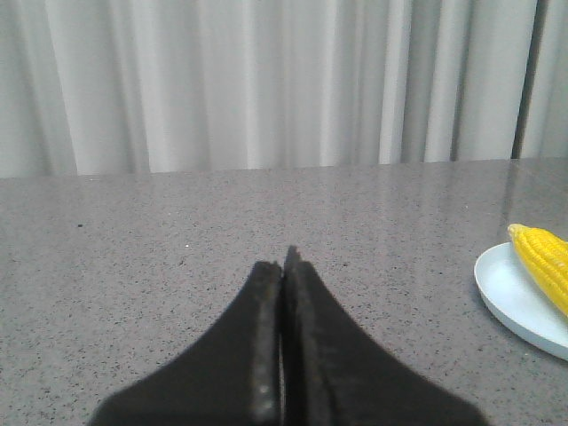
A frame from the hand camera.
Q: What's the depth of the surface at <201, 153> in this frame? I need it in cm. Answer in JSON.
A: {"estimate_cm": 79.0}
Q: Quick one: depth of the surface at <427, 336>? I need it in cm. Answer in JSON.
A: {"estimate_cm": 36.9}
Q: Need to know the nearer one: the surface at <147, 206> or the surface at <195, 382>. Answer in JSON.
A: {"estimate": "surface at <195, 382>"}
